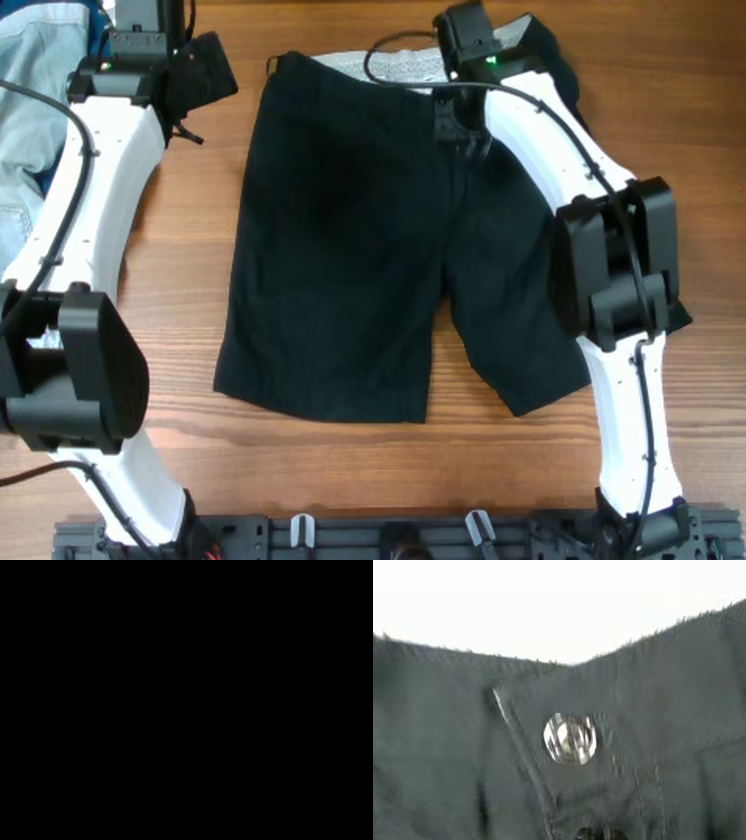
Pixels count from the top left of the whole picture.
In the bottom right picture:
Edge to edge, how wide is the button near [569, 737], in centimetres?
1.8

Along the viewing direction, how far away is the button near [569, 737], in centimetres?
11.6

